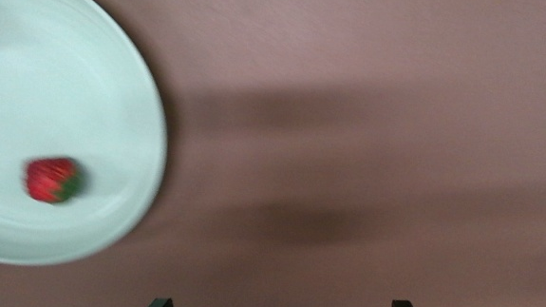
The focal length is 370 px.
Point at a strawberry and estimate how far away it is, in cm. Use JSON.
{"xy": [53, 179], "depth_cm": 24.4}
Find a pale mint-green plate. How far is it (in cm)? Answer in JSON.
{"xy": [81, 100], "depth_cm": 24.7}
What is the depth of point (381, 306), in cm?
32.2
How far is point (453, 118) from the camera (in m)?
0.279
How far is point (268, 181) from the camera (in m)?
0.283
